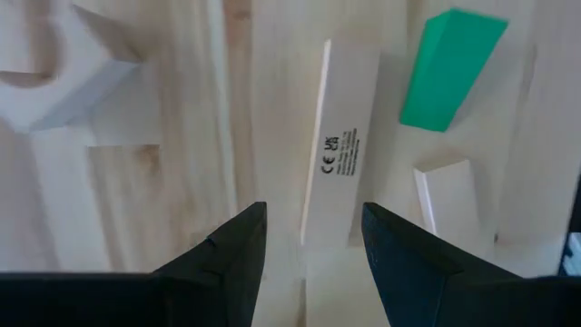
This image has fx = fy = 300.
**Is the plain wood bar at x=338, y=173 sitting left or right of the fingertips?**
right

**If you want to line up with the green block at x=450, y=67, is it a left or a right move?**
right

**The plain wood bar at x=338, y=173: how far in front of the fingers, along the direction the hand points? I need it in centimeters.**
roughly 8.3 centimeters

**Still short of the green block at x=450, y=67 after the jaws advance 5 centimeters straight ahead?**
yes

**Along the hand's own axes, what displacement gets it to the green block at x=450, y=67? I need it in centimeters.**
right 7.8 centimeters / up 5.2 centimeters / forward 7.5 centimeters

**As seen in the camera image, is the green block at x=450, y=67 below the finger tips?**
no

